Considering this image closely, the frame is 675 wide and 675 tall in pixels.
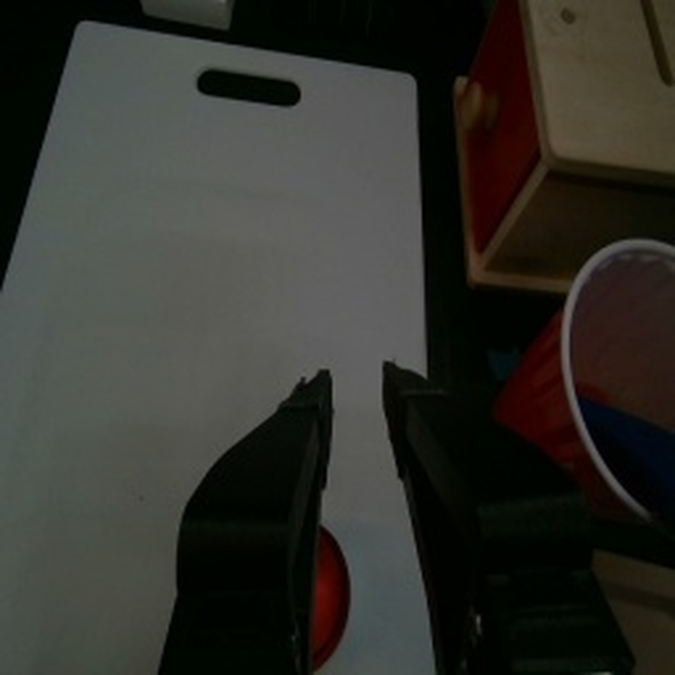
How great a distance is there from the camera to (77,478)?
0.238 meters

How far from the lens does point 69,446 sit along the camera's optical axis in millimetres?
242

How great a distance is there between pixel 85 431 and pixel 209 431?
0.073 m

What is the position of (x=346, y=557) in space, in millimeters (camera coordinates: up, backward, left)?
(-97, -242, -7)

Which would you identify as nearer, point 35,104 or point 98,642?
point 98,642

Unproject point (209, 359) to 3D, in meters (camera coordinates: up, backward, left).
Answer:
(-0.010, -0.265, 0.081)

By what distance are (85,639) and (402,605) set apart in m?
0.172

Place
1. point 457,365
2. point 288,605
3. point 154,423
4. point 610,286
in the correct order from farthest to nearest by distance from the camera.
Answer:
point 457,365 > point 154,423 > point 610,286 > point 288,605

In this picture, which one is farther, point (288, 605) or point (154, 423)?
point (154, 423)

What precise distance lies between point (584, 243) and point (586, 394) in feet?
0.260

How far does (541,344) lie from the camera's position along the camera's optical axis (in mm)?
211

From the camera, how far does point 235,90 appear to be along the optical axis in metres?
0.329

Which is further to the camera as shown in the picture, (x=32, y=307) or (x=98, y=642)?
(x=32, y=307)

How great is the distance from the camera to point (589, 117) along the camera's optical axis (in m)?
0.221

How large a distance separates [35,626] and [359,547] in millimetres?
176

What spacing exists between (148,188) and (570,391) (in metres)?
0.280

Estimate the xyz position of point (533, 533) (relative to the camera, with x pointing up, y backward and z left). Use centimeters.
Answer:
(-2.5, -7.0, -3.4)

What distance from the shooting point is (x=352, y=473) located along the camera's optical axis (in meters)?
0.256

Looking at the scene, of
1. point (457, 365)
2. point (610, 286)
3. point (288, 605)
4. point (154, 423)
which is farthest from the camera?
point (457, 365)

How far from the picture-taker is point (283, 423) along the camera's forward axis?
103mm

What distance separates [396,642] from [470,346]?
0.508ft

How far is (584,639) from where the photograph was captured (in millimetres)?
63

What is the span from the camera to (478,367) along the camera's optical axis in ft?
0.968
